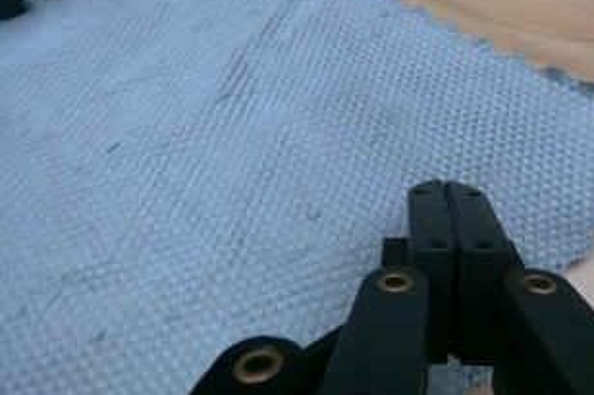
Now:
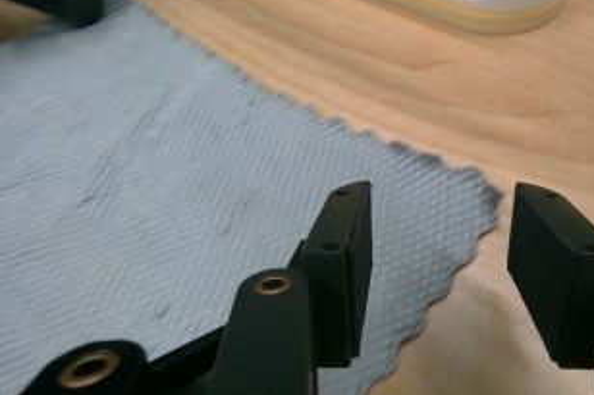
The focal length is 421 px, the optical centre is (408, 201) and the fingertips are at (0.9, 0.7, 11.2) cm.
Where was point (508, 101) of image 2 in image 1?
[564, 25]
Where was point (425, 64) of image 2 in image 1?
out of view
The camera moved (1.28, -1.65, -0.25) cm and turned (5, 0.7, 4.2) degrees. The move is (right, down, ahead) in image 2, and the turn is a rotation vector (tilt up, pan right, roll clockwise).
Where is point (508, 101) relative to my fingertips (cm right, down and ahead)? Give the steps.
In image 1: (564, 25)
Lens distortion: small
Corrected for the turn = (564, 25) rotated by (-5, -0.7, -4.2) degrees = (542, 57)
Parallax in y = 57 - 101 = -44 px
Pixels from centre = 57 - 201 = -144 px
Depth = (focal length * move down - pixels from centre * move ahead) / parallax = (421 * (-1.65) - (-144) * (-0.25)) / (-44) = (-694.65 - 36) / (-44) = -730.65 / (-44) = 16.6 cm
Right of the camera = (x - centre x) * depth / focal length = (508 - 408) * 16.6 / 421 = 3.9 cm
Down from the camera = (y - centre y) * depth / focal length = (101 - 201) * 16.6 / 421 = -3.9 cm
From the fingertips = (right, down, depth) - fingertips = (3.9, -3.9, 16.6) - (0.9, 0.7, 11.2) = (3.0, -4.6, 5.4) cm
Is that point where the fingertips would close? no
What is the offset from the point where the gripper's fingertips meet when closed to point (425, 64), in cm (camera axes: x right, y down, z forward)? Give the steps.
In image 1: out of view, so can't triangulate
Estimated depth ≈ 17.7 cm
Right of the camera = (x - centre x) * depth / focal length = (425 - 408) * 17.7 / 421 = 0.7 cm
Down from the camera = (y - centre y) * depth / focal length = (64 - 201) * 17.7 / 421 = -5.8 cm
From the fingertips = (right, down, depth) - fingertips = (0.7, -5.8, 17.7) - (0.9, 0.7, 11.2) = (-0.2, -6.5, 6.5) cm
Is that point where the fingertips would close? no
